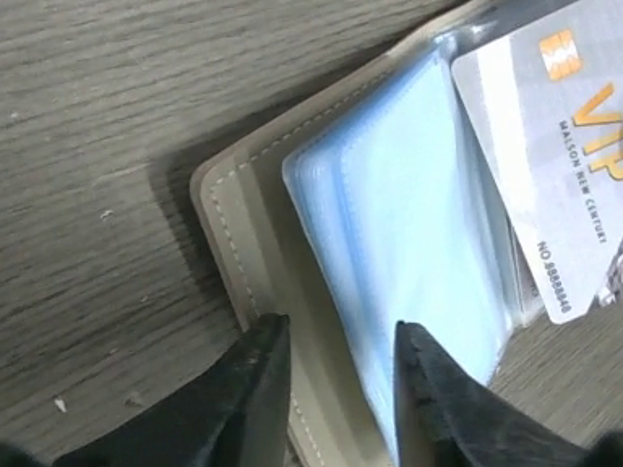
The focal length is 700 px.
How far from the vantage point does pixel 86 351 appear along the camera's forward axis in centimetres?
13.4

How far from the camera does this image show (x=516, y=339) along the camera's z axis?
0.232 m

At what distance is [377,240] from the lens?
149 mm

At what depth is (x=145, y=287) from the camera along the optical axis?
5.50 inches

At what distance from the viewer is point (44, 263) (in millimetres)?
126

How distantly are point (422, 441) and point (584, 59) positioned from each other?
0.128 metres

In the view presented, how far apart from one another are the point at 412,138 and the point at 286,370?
2.42 inches

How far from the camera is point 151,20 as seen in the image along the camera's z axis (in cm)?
13.0

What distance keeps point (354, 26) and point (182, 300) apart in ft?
0.237

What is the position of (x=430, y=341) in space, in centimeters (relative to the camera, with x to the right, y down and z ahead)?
(2.2, 2.0, 12.5)

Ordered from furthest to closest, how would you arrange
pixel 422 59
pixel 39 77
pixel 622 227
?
pixel 622 227
pixel 422 59
pixel 39 77

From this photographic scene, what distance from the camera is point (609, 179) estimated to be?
184mm

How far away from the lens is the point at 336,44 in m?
0.158

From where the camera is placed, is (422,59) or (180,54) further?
(422,59)

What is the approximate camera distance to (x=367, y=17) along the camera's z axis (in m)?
0.162

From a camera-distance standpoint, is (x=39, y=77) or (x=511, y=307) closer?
(x=39, y=77)

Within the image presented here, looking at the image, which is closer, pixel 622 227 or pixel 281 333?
pixel 281 333

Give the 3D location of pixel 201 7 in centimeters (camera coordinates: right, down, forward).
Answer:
(-2.1, -4.3, 13.6)

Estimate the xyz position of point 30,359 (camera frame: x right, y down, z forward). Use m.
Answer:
(-0.050, 0.023, 0.128)

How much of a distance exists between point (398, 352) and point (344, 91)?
0.064 m

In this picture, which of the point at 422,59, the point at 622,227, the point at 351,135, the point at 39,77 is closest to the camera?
the point at 39,77
